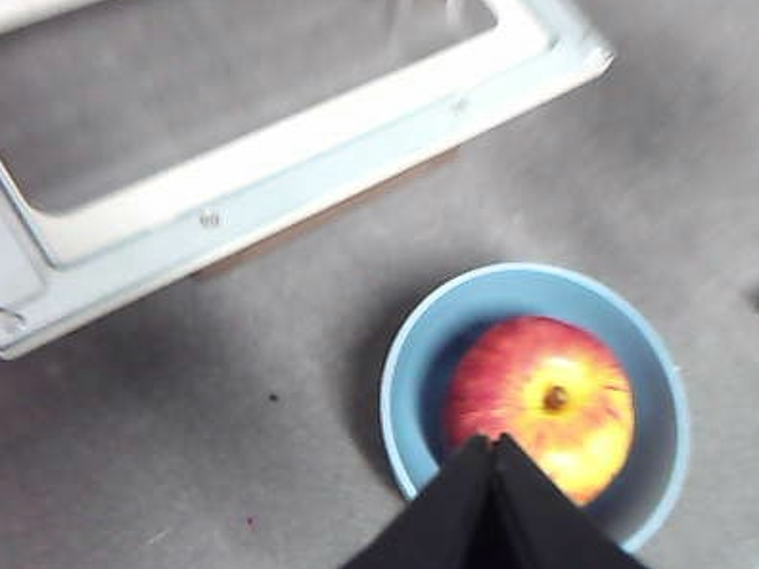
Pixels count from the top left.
<question>Which side would I find the blue bowl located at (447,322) on relative to my fingers, left or right?</question>
<answer>left</answer>
<question>Lateral offset, tool tip to the apple? (Unit: centimeters) Digits only. Count left as positive.</question>
<answer>-1.7</answer>
<question>How far forward must the end effector still travel before its fingertips draw even with the blue bowl? (Unit: centimeters) Digits only.</question>
<answer>22.6</answer>
<question>Looking down the gripper's axis, how far ahead of the tips is the apple? (Unit: centimeters) Digits only.</question>
<answer>18.3</answer>
